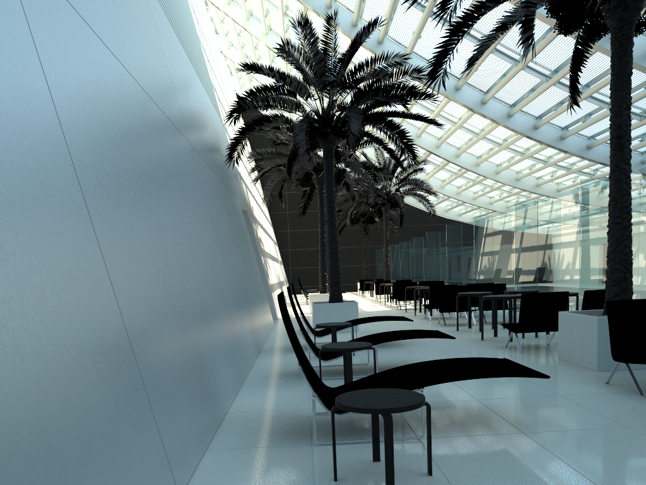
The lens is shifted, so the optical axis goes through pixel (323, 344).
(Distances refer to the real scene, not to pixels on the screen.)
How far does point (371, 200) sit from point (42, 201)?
23499mm

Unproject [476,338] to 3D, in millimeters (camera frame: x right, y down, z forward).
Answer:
(2786, -112, 9977)

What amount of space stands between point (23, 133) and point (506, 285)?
1288 centimetres

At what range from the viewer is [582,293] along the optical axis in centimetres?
926

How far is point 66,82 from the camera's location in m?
3.27

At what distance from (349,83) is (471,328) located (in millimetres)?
5578

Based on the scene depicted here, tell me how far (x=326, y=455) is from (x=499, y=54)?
14.7 meters

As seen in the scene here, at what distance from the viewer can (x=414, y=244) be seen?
23128 mm

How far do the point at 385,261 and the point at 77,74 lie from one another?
2265cm

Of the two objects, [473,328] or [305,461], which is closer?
[305,461]

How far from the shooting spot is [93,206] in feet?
10.4

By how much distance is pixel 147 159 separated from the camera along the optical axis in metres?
4.86

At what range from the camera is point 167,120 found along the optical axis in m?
6.46

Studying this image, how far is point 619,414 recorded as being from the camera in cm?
465

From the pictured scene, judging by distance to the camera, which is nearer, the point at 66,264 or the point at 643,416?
the point at 66,264

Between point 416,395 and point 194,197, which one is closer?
point 416,395

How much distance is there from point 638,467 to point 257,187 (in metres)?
27.6

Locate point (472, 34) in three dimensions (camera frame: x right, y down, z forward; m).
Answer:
(3.98, -8.28, 14.67)

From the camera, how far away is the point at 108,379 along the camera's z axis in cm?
269

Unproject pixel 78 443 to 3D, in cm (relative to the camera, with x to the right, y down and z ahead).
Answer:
(-99, 40, 222)

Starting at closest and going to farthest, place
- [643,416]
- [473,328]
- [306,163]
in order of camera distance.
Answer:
[643,416] < [306,163] < [473,328]

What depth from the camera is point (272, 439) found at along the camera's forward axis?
14.3 feet

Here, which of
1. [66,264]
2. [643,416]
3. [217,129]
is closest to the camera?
[66,264]
